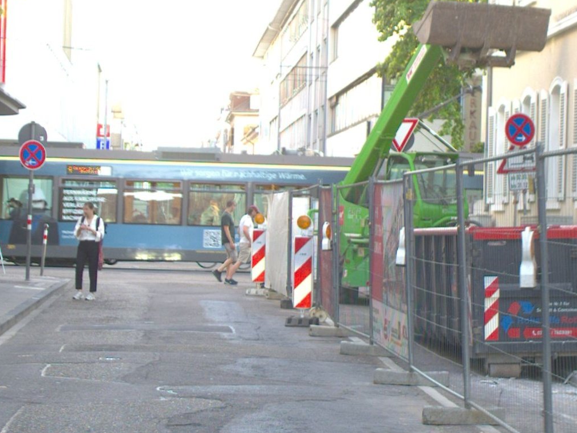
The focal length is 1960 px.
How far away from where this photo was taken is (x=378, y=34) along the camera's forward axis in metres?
71.7

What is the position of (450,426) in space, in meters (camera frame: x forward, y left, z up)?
(14.99, -1.23, -1.59)

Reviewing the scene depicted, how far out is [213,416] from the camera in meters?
14.9

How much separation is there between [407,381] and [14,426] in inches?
212

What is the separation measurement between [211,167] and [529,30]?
842 inches

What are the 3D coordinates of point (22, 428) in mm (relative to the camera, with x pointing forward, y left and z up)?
(14082, 1922, -1520)

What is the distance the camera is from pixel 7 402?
16189mm

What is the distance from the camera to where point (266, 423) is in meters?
14.7

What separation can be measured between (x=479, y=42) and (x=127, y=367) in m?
16.1

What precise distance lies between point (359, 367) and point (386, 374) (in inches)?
27.4

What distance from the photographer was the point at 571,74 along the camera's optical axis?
3542 centimetres

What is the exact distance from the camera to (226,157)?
54706mm

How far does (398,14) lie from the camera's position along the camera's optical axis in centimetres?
6019

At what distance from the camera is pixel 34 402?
638 inches

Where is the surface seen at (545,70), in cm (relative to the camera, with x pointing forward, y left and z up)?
(3802, -493, 279)

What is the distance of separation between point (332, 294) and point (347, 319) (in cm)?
101

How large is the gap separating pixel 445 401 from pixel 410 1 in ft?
143

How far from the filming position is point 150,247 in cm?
5419
